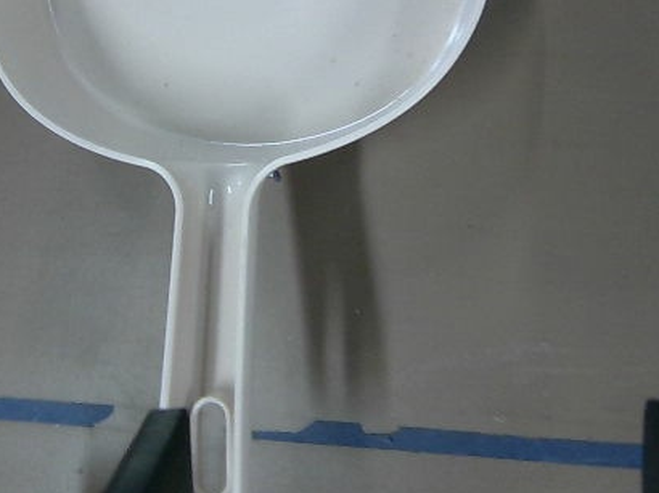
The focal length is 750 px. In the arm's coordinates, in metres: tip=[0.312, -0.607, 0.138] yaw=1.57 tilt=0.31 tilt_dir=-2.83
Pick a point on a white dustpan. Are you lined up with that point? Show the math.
White dustpan: pixel (211, 7)
Going straight down, the gripper lands at: (422, 358)
Error right in the image ≈ -0.085 m
Error up in the image ≈ 0.150 m
Image right, in the arm's axes = (cos(yaw), sin(yaw)) = (cos(1.57), sin(1.57)) = (0.001, 1.000)
Image up, in the arm's axes = (-sin(yaw), cos(yaw)) = (-1.000, 0.001)
Move = error right · image right + error up · image up = -0.085 · (0.001, 1.000) + 0.150 · (-1.000, 0.001) = (-0.150, -0.085) m
New position = tip + move = (0.312, -0.607) + (-0.150, -0.085) = (0.162, -0.692) m
Length of the move = √((-0.150)² + (-0.085)²) = 0.172 m
Lined up (within 0.02 m)? 0.172 ≥ 0.02, so no
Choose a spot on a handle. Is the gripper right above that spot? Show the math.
Handle: pixel (208, 305)
Going straight down, the gripper lands at: (422, 358)
Error right in the image ≈ -0.072 m
Error up in the image ≈ 0.023 m
Image right, in the arm's axes = (cos(yaw), sin(yaw)) = (cos(1.57), sin(1.57)) = (0.001, 1.000)
Image up, in the arm's axes = (-sin(yaw), cos(yaw)) = (-1.000, 0.001)
Move = error right · image right + error up · image up = -0.072 · (0.001, 1.000) + 0.023 · (-1.000, 0.001) = (-0.023, -0.072) m
New position = tip + move = (0.312, -0.607) + (-0.023, -0.072) = (0.289, -0.679) m
Length of the move = √((-0.023)² + (-0.072)²) = 0.076 m
Lined up (within 0.02 m)? 0.076 ≥ 0.02, so no
